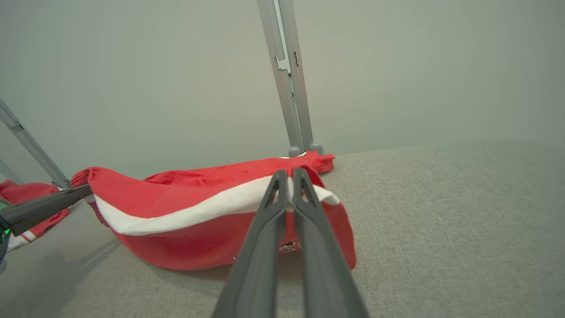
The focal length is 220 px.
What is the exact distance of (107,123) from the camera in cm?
70.9

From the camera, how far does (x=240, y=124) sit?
0.661 m

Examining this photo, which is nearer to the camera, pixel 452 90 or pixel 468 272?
pixel 468 272

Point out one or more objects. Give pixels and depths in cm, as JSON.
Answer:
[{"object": "metal post", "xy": [288, 75], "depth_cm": 58.1}]

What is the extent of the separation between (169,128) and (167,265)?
582 mm

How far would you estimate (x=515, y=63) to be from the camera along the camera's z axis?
0.494 metres

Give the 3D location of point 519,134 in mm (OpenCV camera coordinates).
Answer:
(666, -67, 583)

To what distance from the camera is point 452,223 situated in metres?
0.212

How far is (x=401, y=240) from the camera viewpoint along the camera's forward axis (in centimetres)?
20.7

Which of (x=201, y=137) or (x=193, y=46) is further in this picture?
(x=201, y=137)

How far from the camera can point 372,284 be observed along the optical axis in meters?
0.179

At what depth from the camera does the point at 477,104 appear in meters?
0.558

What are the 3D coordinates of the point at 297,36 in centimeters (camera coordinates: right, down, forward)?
(3.6, -29.7, 52.8)

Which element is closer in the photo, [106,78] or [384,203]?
[384,203]

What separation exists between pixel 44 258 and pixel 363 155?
495 millimetres

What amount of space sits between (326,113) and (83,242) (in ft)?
1.902

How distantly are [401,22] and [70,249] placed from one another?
74.1 cm

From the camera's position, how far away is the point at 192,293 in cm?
20.0
